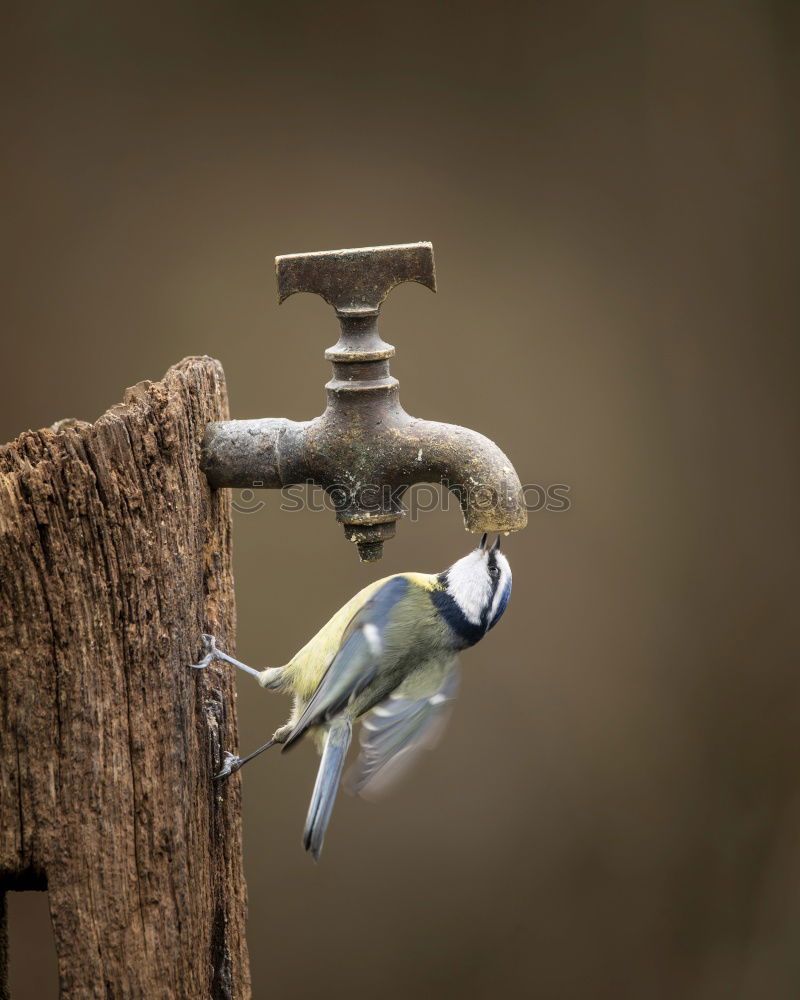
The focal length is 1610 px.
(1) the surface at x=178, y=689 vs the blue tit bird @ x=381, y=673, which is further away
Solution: The blue tit bird @ x=381, y=673
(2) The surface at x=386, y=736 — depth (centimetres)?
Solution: Around 53.2 cm
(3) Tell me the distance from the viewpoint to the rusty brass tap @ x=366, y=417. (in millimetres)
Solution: Around 466 mm
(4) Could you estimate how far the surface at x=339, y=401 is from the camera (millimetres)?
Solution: Around 466 mm
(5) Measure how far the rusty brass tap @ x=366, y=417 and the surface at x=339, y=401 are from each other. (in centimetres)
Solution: Around 0.9 cm
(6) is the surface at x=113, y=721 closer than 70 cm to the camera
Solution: Yes
